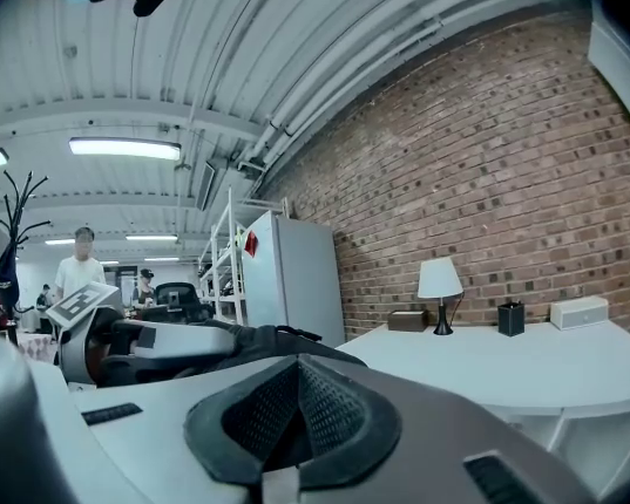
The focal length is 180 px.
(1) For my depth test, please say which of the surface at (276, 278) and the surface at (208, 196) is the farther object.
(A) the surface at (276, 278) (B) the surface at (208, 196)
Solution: (B)
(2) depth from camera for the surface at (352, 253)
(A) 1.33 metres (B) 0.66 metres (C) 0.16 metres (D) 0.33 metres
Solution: (A)
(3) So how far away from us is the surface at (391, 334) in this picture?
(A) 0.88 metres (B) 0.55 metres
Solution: (A)
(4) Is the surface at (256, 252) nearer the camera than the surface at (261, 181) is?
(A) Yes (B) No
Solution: (A)
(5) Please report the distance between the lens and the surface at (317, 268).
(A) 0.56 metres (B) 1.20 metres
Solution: (B)
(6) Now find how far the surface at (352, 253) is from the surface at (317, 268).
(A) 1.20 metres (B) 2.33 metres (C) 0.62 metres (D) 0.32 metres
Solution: (D)
